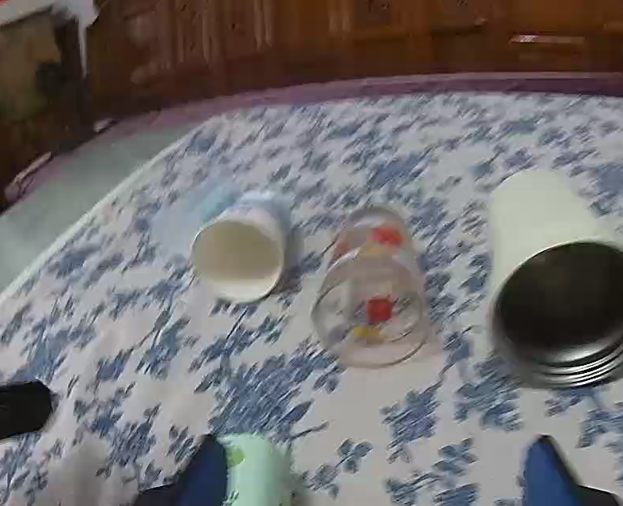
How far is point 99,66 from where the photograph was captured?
187.8cm

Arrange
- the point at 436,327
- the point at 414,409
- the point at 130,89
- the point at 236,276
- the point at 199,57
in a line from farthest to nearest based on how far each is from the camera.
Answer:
the point at 130,89
the point at 199,57
the point at 236,276
the point at 436,327
the point at 414,409

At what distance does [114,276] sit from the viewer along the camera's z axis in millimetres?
474

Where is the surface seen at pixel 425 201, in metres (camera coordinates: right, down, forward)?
(0.104, -0.049, 0.444)

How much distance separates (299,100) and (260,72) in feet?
1.02

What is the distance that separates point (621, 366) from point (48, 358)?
43.9 cm

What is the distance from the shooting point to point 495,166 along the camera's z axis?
479mm

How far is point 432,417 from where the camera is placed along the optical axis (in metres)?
0.24

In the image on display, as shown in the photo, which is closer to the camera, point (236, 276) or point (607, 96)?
point (236, 276)

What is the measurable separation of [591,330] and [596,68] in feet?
3.82

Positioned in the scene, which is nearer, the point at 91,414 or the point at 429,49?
the point at 91,414

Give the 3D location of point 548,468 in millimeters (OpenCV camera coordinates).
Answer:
(54, 49, 95)

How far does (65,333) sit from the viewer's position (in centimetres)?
40.9

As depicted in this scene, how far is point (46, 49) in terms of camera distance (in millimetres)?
1785

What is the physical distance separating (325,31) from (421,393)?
138.1cm

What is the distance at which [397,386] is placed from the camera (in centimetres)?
27.0

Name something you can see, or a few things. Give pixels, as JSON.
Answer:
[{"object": "glass", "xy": [372, 292]}]

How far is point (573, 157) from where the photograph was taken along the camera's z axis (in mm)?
466
